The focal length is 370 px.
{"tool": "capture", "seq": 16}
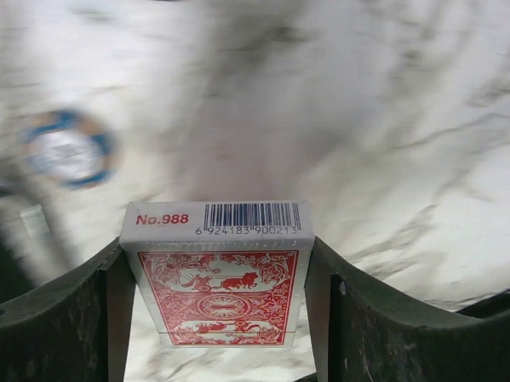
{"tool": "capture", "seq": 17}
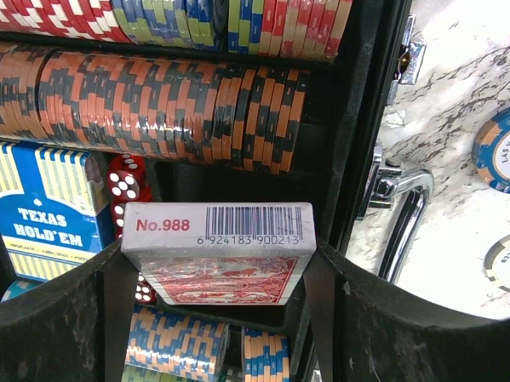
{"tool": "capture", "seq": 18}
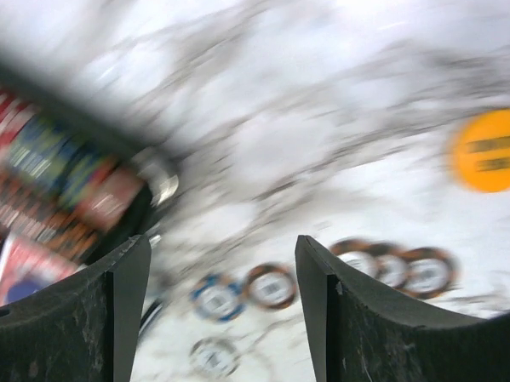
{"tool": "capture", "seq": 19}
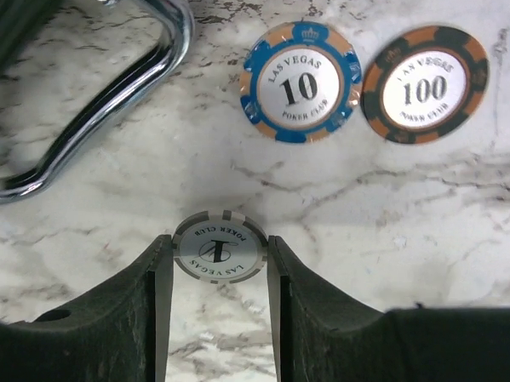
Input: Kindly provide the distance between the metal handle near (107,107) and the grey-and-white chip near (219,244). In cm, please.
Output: About 6.7 cm
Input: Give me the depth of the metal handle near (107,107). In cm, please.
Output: About 12.4 cm
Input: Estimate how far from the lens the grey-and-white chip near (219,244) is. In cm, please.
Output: About 14.9 cm
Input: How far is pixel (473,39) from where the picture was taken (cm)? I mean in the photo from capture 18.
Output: About 19.7 cm
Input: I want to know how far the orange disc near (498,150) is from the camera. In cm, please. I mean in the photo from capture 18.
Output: About 21.4 cm
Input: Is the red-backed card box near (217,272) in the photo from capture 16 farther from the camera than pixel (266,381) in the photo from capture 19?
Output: No
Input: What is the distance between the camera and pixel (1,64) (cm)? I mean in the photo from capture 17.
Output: About 13.3 cm
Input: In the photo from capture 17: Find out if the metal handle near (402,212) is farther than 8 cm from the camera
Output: Yes
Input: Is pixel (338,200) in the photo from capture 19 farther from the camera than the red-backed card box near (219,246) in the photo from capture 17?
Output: Yes
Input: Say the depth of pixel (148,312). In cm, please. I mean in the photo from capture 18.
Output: About 28.7 cm
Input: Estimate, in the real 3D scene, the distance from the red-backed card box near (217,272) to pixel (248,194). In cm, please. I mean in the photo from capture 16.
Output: About 5.9 cm
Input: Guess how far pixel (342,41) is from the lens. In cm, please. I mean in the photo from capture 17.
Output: About 11.9 cm
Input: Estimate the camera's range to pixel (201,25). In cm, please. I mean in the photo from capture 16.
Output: About 13.5 cm
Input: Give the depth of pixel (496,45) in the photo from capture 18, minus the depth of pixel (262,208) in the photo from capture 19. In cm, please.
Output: 3.8 cm
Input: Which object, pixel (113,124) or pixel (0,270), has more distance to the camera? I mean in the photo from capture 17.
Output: Pixel (0,270)
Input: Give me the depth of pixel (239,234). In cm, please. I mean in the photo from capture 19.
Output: About 14.6 cm
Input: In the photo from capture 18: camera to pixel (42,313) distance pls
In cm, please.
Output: About 7.2 cm
